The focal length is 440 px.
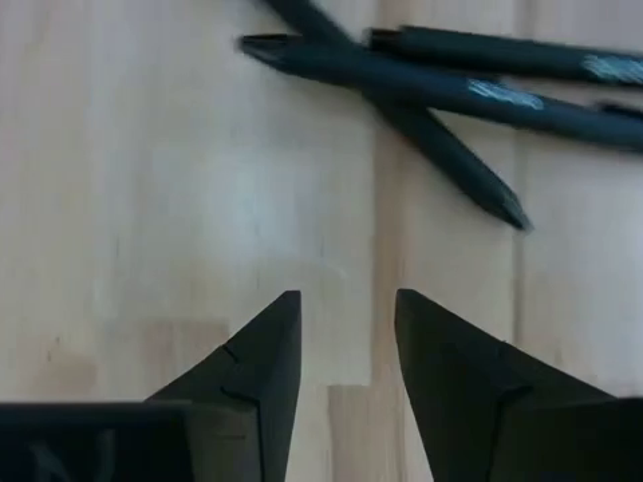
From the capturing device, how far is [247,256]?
137 millimetres

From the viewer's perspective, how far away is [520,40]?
12.7 centimetres

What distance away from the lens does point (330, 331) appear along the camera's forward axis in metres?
0.14

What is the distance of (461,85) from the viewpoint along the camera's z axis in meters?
0.12

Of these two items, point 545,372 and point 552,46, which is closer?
point 545,372

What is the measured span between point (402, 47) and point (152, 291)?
0.11m

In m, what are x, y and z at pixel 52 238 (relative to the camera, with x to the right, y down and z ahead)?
(-0.085, -0.001, 0.137)

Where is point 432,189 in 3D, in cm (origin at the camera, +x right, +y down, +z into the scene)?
(3.4, -1.6, 13.5)

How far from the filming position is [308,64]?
0.12 meters

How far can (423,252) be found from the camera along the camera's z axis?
13.6 centimetres

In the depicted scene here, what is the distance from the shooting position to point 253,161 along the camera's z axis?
135mm

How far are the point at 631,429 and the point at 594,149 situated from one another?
0.12 metres

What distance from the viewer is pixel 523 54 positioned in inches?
4.95

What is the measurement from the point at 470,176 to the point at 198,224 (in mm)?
84

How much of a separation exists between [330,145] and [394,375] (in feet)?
0.24

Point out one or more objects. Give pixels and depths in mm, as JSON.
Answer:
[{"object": "dark pens", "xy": [478, 87], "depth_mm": 119}]

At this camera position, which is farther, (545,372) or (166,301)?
(166,301)

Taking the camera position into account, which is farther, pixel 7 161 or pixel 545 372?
pixel 7 161
